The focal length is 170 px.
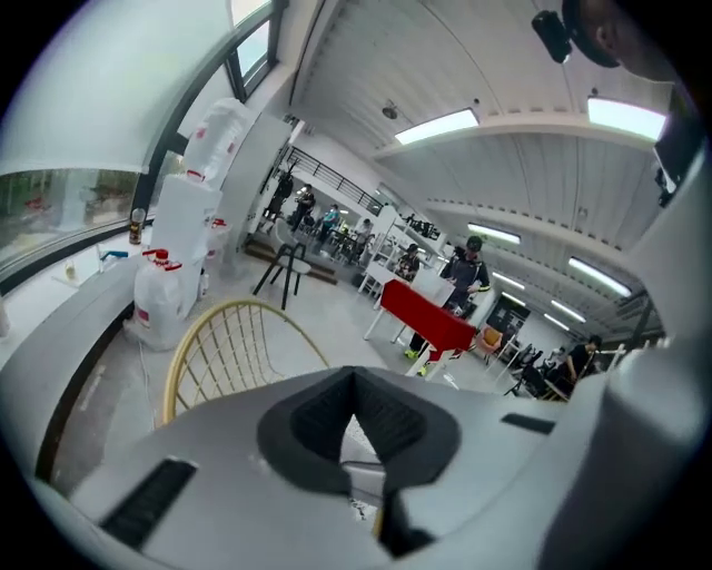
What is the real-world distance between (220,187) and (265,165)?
0.571 meters

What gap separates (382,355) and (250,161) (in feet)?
8.698

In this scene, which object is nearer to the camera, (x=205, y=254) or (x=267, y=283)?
(x=205, y=254)

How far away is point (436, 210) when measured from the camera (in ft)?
12.637

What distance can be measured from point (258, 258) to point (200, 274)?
5.061ft

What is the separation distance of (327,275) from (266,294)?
170.4cm

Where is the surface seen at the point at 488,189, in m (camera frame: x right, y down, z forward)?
(2.323, -1.644, 2.187)

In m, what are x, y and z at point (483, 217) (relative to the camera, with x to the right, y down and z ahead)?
(2.665, -1.393, 2.807)

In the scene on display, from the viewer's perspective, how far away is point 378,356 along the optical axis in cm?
172.0

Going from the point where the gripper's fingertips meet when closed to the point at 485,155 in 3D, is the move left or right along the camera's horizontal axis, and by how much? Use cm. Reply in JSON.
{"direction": "right", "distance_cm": 178.6}

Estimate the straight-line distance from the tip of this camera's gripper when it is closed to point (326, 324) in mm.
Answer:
1766

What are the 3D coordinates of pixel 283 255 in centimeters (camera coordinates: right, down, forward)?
(-69.4, -29.4, 156.7)

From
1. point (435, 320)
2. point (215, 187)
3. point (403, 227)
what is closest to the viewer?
point (435, 320)

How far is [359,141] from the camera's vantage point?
2.715m

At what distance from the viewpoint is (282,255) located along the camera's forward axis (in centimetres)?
149.8

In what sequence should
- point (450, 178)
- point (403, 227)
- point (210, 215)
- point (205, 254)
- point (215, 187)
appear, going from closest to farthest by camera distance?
point (210, 215) → point (205, 254) → point (215, 187) → point (450, 178) → point (403, 227)

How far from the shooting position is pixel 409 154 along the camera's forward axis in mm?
2525

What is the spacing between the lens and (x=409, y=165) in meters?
2.871

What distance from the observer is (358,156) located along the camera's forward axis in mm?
2990

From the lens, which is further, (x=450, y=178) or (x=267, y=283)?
(x=450, y=178)

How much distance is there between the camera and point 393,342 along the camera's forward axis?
219.8 cm

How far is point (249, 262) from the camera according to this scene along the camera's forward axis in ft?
7.194

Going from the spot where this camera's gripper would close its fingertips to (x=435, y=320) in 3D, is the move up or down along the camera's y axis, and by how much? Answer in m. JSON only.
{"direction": "down", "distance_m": 0.228}

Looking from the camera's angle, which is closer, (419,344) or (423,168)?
(419,344)

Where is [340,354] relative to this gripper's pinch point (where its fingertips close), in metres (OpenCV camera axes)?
(-0.122, 0.575, 1.341)

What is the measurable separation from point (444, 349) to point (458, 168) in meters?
2.844

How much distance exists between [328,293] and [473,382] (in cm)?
283.7
